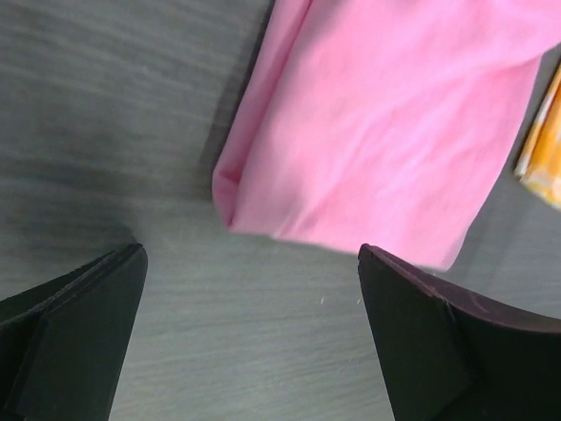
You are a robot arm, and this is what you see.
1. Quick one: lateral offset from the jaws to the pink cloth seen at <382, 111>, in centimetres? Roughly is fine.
Roughly 6 centimetres right.
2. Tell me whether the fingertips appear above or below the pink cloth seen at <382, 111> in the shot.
The fingertips appear below the pink cloth seen at <382, 111> in the shot.
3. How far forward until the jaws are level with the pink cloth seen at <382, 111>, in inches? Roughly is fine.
3 inches from the fingertips.
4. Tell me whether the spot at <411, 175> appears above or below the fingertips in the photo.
The spot at <411, 175> appears above the fingertips in the photo.
